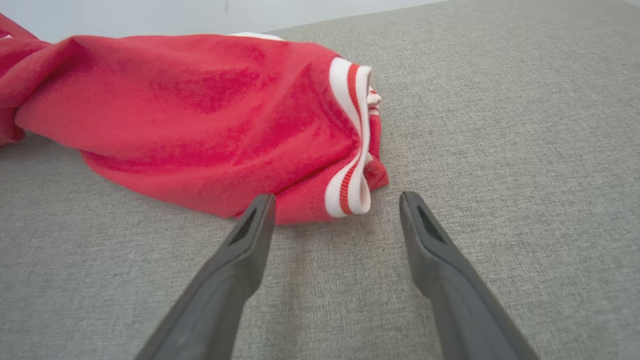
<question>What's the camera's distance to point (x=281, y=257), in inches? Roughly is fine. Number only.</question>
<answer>6</answer>
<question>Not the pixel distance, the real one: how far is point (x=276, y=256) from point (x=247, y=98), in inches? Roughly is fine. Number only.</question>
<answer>3</answer>
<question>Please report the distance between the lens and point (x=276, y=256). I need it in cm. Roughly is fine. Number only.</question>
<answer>14</answer>
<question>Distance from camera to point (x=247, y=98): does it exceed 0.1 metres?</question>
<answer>Yes</answer>
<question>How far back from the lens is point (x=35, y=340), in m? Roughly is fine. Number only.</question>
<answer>0.14</answer>
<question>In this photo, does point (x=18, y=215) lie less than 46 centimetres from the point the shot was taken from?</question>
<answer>Yes</answer>
